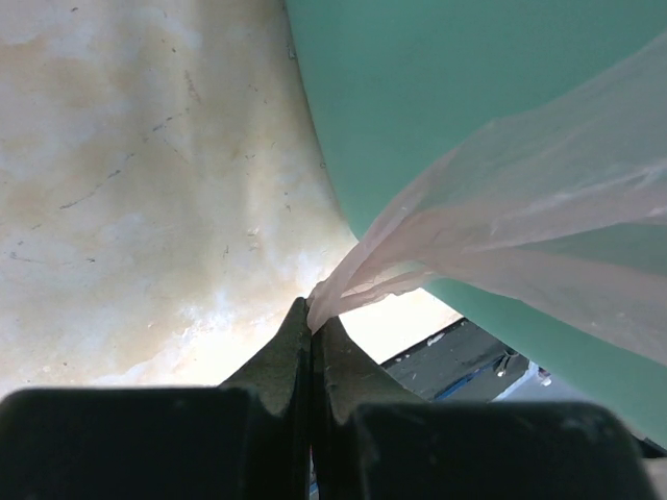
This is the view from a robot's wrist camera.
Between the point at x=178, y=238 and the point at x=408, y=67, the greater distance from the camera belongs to the point at x=178, y=238.
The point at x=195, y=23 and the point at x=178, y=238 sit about 69 mm from each other.
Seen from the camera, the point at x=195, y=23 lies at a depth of 133 mm.
